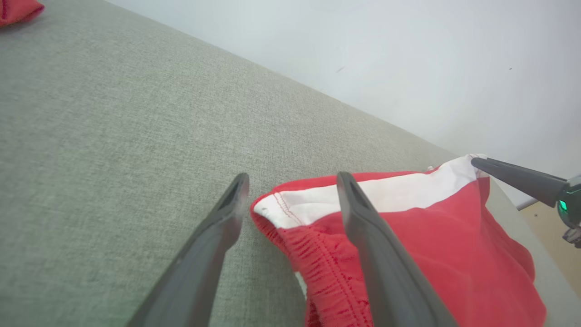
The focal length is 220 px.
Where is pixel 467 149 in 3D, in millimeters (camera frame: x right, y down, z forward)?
(566, -79, 692)

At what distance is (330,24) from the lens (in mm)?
418

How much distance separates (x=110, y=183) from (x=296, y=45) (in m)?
0.433

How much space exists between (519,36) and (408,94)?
0.250 meters

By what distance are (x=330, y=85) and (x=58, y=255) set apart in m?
0.522

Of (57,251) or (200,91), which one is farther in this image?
(200,91)

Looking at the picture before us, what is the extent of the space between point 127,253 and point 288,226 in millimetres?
82

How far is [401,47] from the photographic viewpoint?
18.00 inches

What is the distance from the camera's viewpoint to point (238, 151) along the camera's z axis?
175mm

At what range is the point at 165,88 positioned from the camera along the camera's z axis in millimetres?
180

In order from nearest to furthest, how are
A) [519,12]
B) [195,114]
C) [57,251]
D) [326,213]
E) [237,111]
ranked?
[57,251] < [326,213] < [195,114] < [237,111] < [519,12]

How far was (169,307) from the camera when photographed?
2.13 inches

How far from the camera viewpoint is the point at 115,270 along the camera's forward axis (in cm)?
10.0

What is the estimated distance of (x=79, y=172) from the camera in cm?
11.4

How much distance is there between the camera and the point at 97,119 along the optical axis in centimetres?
13.5

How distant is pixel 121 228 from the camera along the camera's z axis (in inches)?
4.31

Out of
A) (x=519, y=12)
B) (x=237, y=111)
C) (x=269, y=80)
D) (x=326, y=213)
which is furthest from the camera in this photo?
(x=519, y=12)

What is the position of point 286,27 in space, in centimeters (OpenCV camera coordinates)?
(-1.0, -28.1, 41.6)

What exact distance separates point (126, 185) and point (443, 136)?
30.16 inches

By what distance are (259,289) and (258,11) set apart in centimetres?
45.3

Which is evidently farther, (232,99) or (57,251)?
(232,99)

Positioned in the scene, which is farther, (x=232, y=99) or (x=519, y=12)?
(x=519, y=12)

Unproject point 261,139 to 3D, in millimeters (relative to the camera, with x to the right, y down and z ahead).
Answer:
(-26, -30, 195)
